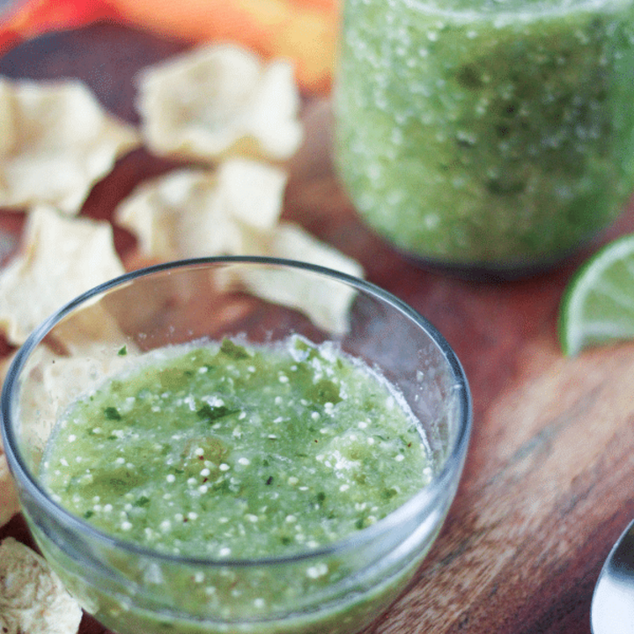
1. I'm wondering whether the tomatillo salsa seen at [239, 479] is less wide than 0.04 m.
no
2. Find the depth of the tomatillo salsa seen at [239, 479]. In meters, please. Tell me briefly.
0.280 m.
